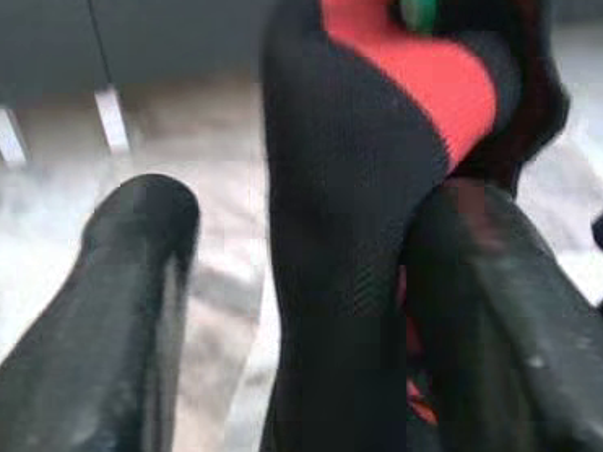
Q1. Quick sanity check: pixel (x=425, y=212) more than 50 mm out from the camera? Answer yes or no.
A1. yes

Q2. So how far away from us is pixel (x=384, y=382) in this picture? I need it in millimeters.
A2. approx. 89 mm

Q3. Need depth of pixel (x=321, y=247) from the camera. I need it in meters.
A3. approx. 0.085 m

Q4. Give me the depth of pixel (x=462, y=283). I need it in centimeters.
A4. approx. 7.6 cm

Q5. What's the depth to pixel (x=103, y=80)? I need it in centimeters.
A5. approx. 93.2 cm

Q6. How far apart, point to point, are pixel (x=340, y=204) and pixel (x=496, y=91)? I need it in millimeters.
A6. approx. 32 mm

